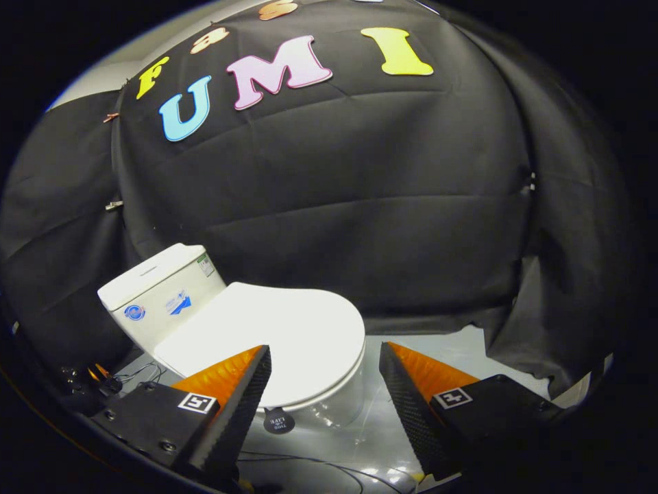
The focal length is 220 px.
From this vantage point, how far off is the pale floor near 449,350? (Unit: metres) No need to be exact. 0.57 metres.
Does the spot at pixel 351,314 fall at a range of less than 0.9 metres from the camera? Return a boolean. True
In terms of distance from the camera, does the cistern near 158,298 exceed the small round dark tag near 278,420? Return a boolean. True
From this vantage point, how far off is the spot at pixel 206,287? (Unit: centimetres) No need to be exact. 60 centimetres.
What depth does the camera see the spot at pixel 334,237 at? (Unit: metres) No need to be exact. 0.73 metres.
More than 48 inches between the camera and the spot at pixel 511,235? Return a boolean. False
